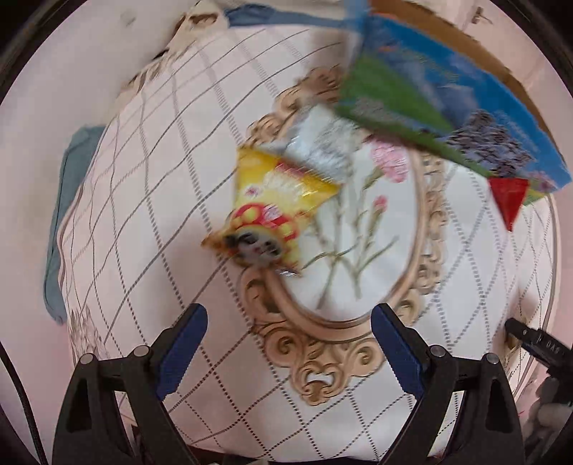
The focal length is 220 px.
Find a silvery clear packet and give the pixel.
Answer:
[322,141]

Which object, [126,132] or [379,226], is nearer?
[379,226]

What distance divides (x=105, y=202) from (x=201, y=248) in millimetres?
151

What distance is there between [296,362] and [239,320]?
0.06 meters

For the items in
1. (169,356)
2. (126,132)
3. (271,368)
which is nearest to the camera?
(169,356)

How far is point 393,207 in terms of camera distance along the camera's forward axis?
0.17 metres

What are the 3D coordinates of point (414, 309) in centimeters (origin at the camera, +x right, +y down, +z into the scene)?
(11.4, 6.0, 15.5)

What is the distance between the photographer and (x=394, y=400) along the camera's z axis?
0.15 meters

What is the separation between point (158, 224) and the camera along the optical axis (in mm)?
177

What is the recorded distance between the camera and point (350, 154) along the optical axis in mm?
174

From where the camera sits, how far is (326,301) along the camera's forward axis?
0.534 feet

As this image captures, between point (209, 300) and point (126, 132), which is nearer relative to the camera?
point (209, 300)

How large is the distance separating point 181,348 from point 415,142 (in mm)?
240

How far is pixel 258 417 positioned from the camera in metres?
0.16

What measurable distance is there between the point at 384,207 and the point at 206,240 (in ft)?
0.50

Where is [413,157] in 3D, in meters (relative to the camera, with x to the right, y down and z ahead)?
(0.127, -0.080, 0.172)

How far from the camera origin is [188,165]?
181 mm

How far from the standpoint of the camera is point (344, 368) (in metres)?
0.16

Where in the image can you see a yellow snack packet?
(274, 211)
